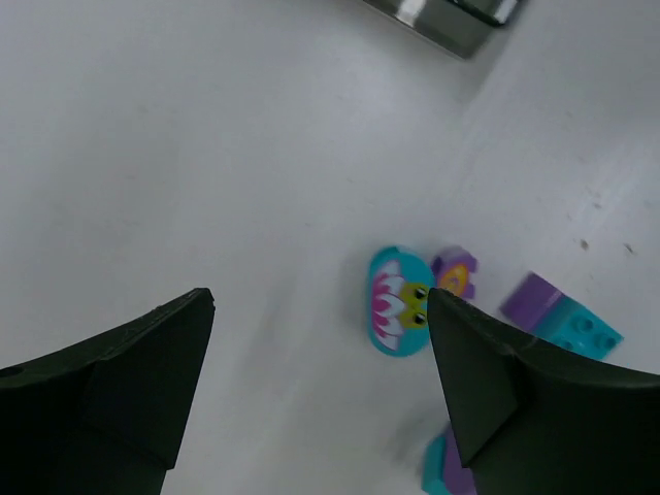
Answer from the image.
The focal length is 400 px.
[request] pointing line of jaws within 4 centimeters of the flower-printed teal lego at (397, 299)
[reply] no
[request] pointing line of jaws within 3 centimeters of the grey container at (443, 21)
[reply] no
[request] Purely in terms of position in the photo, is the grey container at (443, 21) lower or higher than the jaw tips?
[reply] higher
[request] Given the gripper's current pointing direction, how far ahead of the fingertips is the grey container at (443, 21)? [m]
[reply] about 0.138 meters
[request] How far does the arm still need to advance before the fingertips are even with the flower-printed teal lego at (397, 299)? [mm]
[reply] about 45 millimeters
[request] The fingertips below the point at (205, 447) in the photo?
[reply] no
